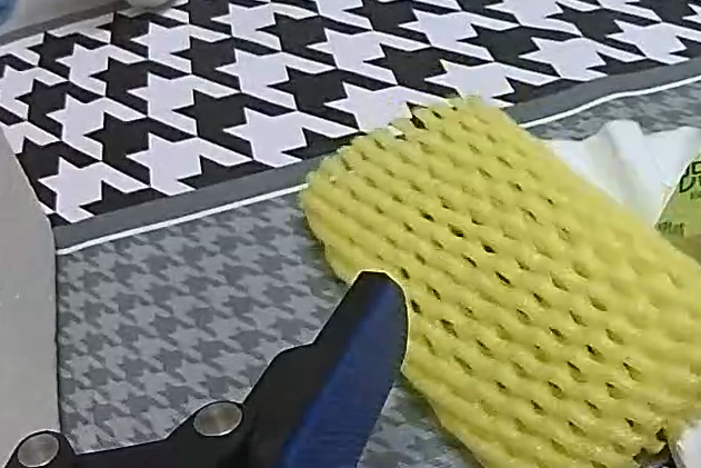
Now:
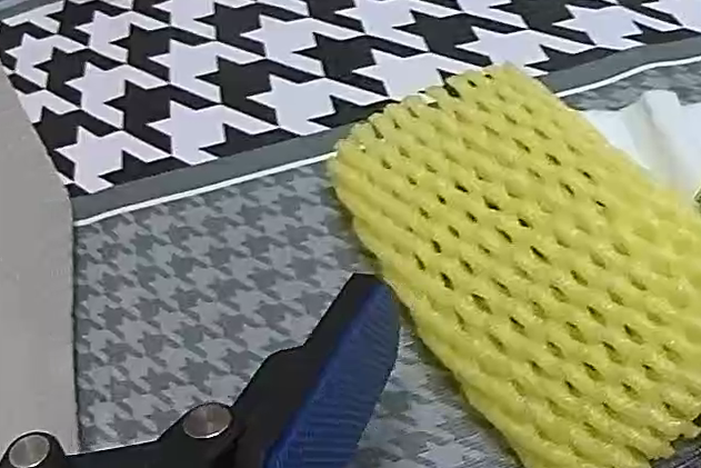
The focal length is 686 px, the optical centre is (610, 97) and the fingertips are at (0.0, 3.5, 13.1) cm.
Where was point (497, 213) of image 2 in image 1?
[462, 240]
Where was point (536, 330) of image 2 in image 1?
[501, 351]
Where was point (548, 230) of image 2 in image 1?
[511, 255]
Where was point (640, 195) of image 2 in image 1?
[601, 219]
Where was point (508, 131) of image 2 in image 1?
[472, 160]
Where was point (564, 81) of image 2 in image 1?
[529, 112]
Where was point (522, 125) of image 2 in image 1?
[486, 153]
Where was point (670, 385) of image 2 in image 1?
[632, 402]
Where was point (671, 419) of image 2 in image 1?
[634, 435]
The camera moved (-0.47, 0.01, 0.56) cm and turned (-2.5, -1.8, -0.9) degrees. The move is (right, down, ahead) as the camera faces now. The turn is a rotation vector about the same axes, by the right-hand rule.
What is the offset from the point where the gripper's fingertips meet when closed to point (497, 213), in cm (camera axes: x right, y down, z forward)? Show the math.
Same point in image 1: (462, 240)
Lens distortion: too large to triangulate
Depth by eye ≈ 15.4 cm
Right of the camera = (x - centre x) * depth / focal length = (497 - 610) * 15.4 / 686 = -2.5 cm
Down from the camera = (y - centre y) * depth / focal length = (213 - 97) * 15.4 / 686 = 2.6 cm
From the fingertips = (right, down, depth) - fingertips = (-2.5, 2.6, 15.4) - (0.0, 3.5, 13.1) = (-2.5, -0.9, 2.3) cm
Between the fingers? no
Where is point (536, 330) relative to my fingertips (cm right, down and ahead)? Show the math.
Same point in image 1: (501, 351)
Lens distortion: too large to triangulate
Depth by eye ≈ 13.9 cm
Right of the camera ≈ -1.6 cm
Down from the camera ≈ 4.9 cm
From the fingertips = (right, down, depth) - fingertips = (-1.6, 4.9, 13.9) - (0.0, 3.5, 13.1) = (-1.6, 1.4, 0.8) cm
Between the fingers? maybe
